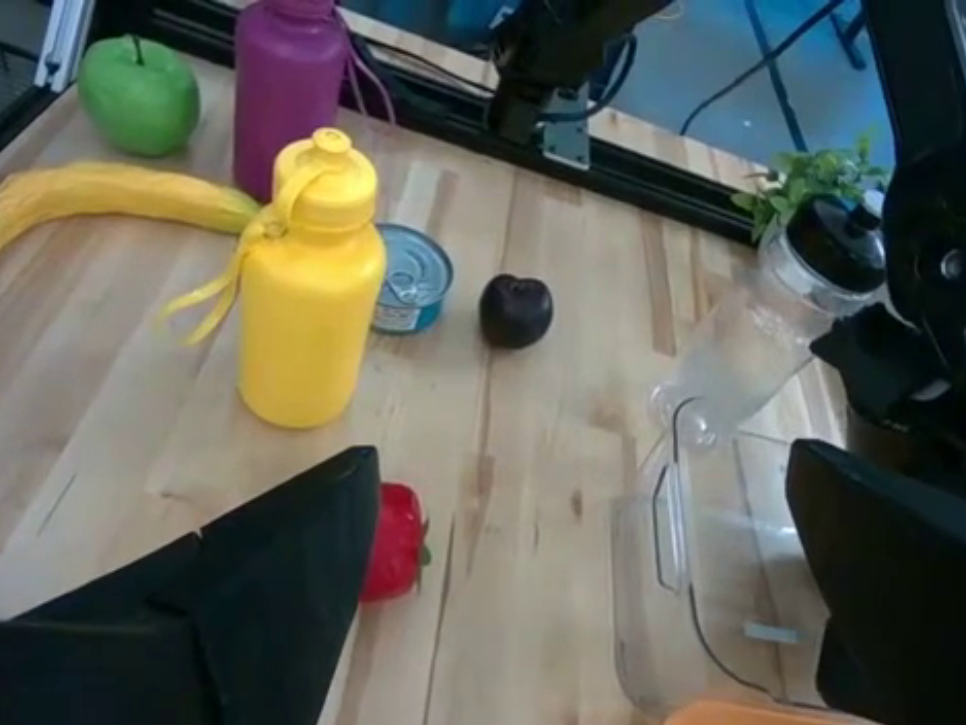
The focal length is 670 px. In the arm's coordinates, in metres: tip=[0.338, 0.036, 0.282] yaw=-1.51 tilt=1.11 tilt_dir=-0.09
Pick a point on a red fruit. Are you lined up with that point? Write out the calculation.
Red fruit: pixel (400, 555)
Going straight down, the gripper lands: below the picture
Gap right in the picture: about -0.012 m
Gap up in the picture: about 0.095 m
Picture right, in the arm's axes = (cos(yaw), sin(yaw)) = (cos(-1.51), sin(-1.51)) = (0.061, -0.998)
Picture up, in the arm's axes = (-sin(yaw), cos(yaw)) = (0.998, 0.061)
Move = gap right * picture right + gap up * picture up = -0.012 * (0.061, -0.998) + 0.095 * (0.998, 0.061) = (0.094, 0.018) m
Goal = tip + move = (0.338, 0.036) + (0.094, 0.018) = (0.432, 0.054) m
Distance to move = sqrt(0.094^2 + 0.018^2) = 0.096 m
Lined up (within 0.02 m)? 0.096 >= 0.02, so no
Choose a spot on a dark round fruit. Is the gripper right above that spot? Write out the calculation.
Dark round fruit: pixel (513, 297)
Going straight down, the gripper lands: below the picture
Gap right in the picture: about 0.042 m
Gap up in the picture: about 0.307 m
Picture right, in the arm's axes = (cos(yaw), sin(yaw)) = (cos(-1.51), sin(-1.51)) = (0.061, -0.998)
Picture up, in the arm's axes = (-sin(yaw), cos(yaw)) = (0.998, 0.061)
Move = gap right * picture right + gap up * picture up = 0.042 * (0.061, -0.998) + 0.307 * (0.998, 0.061) = (0.309, -0.023) m
Goal = tip + move = (0.338, 0.036) + (0.309, -0.023) = (0.647, 0.013) m
Distance to move = sqrt(0.309^2 + (-0.023)^2) = 0.310 m
Lined up (within 0.02 m)? 0.310 >= 0.02, so no
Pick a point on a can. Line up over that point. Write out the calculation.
Can: pixel (419, 277)
Going straight down, the gripper lands: below the picture
Gap right in the picture: about -0.028 m
Gap up in the picture: about 0.320 m
Picture right, in the arm's axes = (cos(yaw), sin(yaw)) = (cos(-1.51), sin(-1.51)) = (0.061, -0.998)
Picture up, in the arm's axes = (-sin(yaw), cos(yaw)) = (0.998, 0.061)
Move = gap right * picture right + gap up * picture up = -0.028 * (0.061, -0.998) + 0.320 * (0.998, 0.061) = (0.318, 0.047) m
Goal = tip + move = (0.338, 0.036) + (0.318, 0.047) = (0.656, 0.083) m
Distance to move = sqrt(0.318^2 + 0.047^2) = 0.321 m
Lined up to begin with (within 0.02 m)? 0.321 >= 0.02, so no
